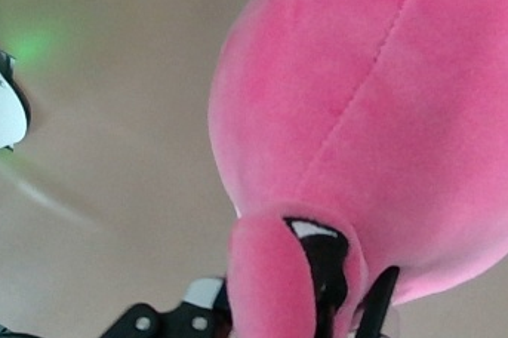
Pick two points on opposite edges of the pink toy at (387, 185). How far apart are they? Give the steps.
Actual size ≈ 12.2 cm
Edges: (228, 38), (480, 272)
Apparent size = √((480 - 228)² + (272 - 38)²) = 344 px
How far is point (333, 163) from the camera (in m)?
0.168
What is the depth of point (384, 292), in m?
0.177
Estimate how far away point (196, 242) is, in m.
0.842
